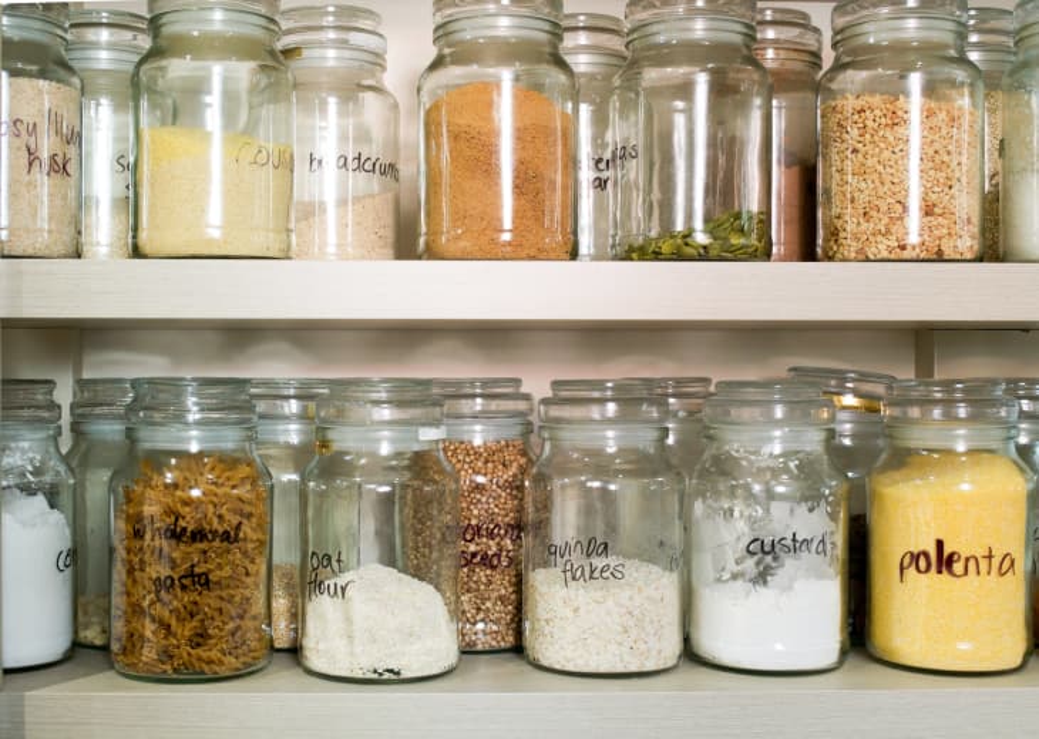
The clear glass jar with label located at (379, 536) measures 97 mm across.
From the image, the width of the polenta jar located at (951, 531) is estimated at 98 mm.
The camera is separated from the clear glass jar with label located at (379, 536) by 1123 mm.
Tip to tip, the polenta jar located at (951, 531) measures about 182 mm.
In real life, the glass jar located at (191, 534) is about 186 mm long.
